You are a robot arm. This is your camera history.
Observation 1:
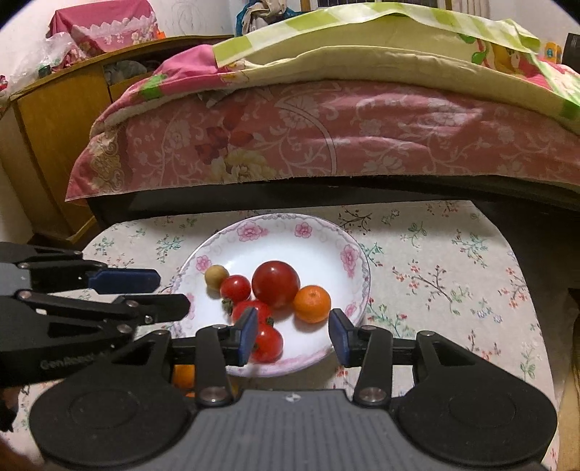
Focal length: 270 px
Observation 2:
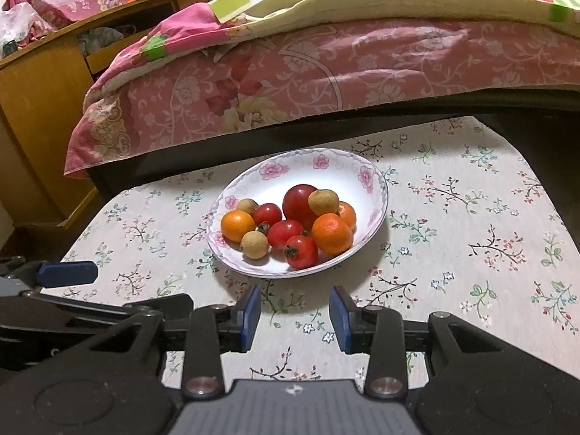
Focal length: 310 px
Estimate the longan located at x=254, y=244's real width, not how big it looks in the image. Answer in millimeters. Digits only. 25
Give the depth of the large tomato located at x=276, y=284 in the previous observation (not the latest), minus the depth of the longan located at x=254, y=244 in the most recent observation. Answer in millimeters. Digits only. -57
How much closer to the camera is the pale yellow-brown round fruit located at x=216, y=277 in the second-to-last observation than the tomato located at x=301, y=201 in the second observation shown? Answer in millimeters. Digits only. 39
